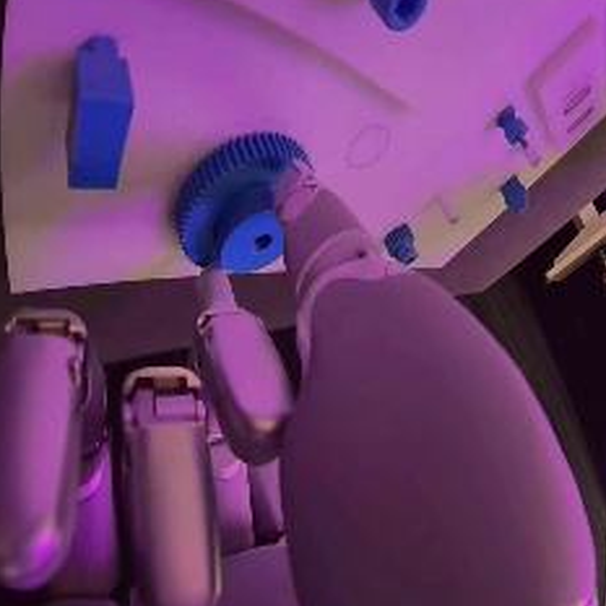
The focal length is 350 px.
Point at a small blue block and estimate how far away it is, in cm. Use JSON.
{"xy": [102, 102], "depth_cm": 5.7}
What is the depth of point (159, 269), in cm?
15.3
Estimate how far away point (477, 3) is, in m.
0.094
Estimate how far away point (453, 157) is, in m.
0.193
